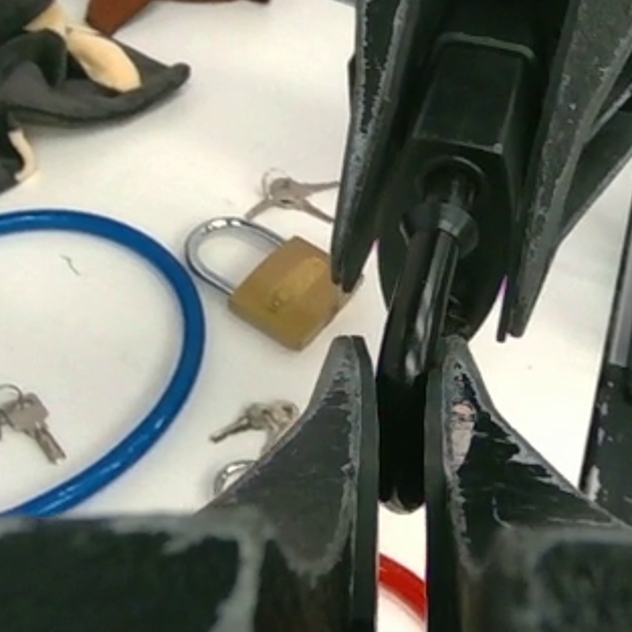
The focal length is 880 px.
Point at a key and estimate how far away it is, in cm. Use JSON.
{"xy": [23, 412], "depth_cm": 41.8}
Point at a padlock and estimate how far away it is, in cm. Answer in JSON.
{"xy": [289, 297], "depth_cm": 48.8}
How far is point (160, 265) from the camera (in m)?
0.498
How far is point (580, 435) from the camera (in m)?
0.488
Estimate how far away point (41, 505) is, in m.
0.385
